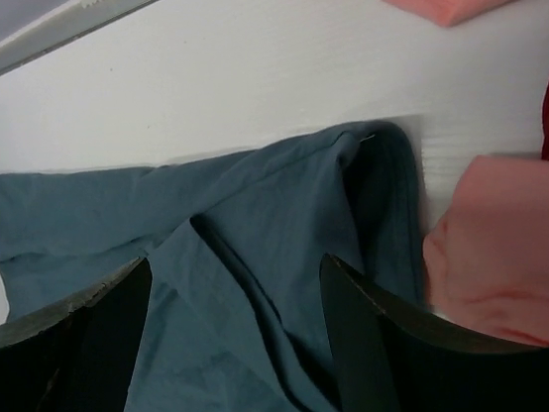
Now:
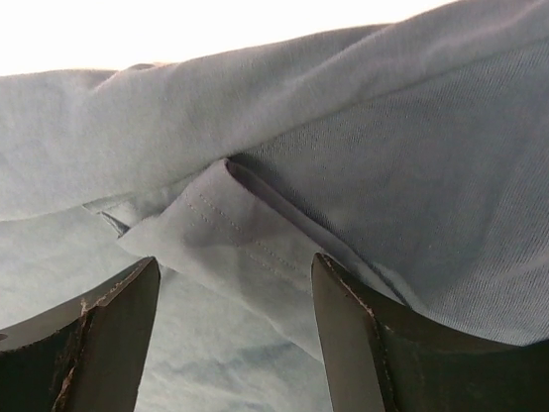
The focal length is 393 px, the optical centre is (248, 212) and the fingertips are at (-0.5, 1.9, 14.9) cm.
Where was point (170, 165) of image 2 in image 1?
[170, 219]
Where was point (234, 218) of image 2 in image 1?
[189, 249]
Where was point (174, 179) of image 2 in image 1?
[172, 228]
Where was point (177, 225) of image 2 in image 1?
[166, 253]
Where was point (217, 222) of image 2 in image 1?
[182, 251]
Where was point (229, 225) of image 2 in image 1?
[187, 253]
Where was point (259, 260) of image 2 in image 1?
[201, 280]
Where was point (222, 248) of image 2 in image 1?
[183, 268]
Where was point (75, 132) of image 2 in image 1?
[132, 199]
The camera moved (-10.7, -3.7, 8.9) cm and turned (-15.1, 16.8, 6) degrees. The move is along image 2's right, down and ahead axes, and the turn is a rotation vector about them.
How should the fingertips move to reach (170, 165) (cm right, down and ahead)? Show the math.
In image 1: (170, 219)
Lens distortion: small
Corrected for the turn = (170, 219) rotated by (15.1, -16.8, -6) degrees = (29, 124)
Shift in x = 29 − 170 = -141 px
Pixels from centre = 29 − 248 = -219 px
Depth = (focal length × move right − pixels from centre × move ahead) ÷ shift = (393 × (-10.7) − (-219) × 8.9) ÷ (-141) = (-4205.1 − (-1949.1)) ÷ (-141) = -2256 ÷ (-141) = 16.0 cm
Right of the camera = (x − centre x) × depth ÷ focal length = (170 − 248) × 16.0 ÷ 393 = -3.2 cm
Down from the camera = (y − centre y) × depth ÷ focal length = (165 − 212) × 16.0 ÷ 393 = -1.9 cm
From the fingertips = (right, down, depth) − fingertips = (-3.2, -1.9, 16.0) − (-0.5, 1.9, 14.9) = (-2.7, -3.8, 1.1) cm
Is that point where the fingertips would close? no
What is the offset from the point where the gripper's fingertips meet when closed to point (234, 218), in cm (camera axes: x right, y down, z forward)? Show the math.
In image 1: (189, 249)
Lens distortion: small
Corrected for the turn = (189, 249) rotated by (15.1, -16.8, -6) degrees = (59, 156)
Shift in x = 59 − 234 = -175 px
Pixels from centre = 59 − 248 = -189 px
Depth = (focal length × move right − pixels from centre × move ahead) ÷ shift = (393 × (-10.7) − (-189) × 8.9) ÷ (-175) = (-4205.1 − (-1682.1)) ÷ (-175) = -2523 ÷ (-175) = 14.4 cm
Right of the camera = (x − centre x) × depth ÷ focal length = (234 − 248) × 14.4 ÷ 393 = -0.5 cm
Down from the camera = (y − centre y) × depth ÷ focal length = (218 − 212) × 14.4 ÷ 393 = 0.2 cm
From the fingertips = (right, down, depth) − fingertips = (-0.5, 0.2, 14.4) − (-0.5, 1.9, 14.9) = (0.0, -1.7, -0.5) cm
Is that point where the fingertips would close? maybe
